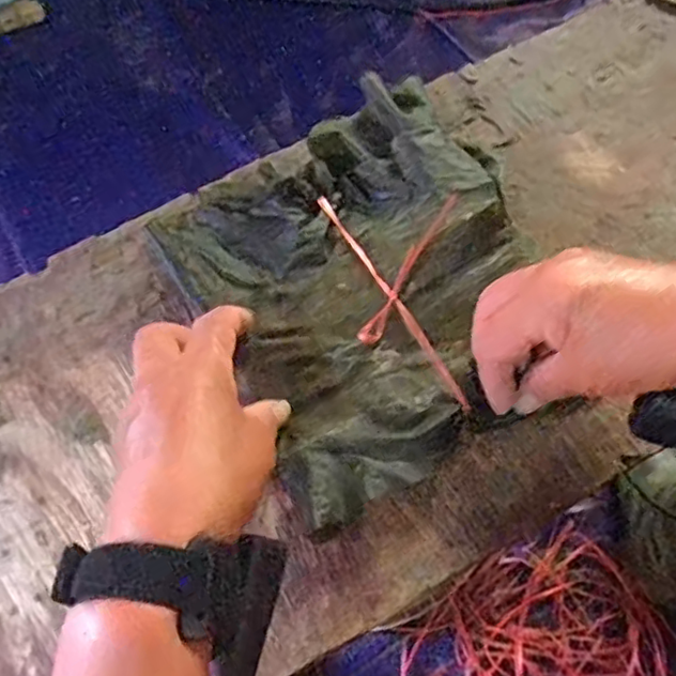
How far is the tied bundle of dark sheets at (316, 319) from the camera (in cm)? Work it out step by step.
Edge pixels: (240, 173), (427, 477)
True span ≈ 21.1 cm
Span in the image = sqrt((427 - 240)^2 + (477 - 173)^2) = 357 px
Focal length ≈ 660 px
Distance = focal length * true span / span in the image = 660 * 21.1 / 357 = 39.0 cm
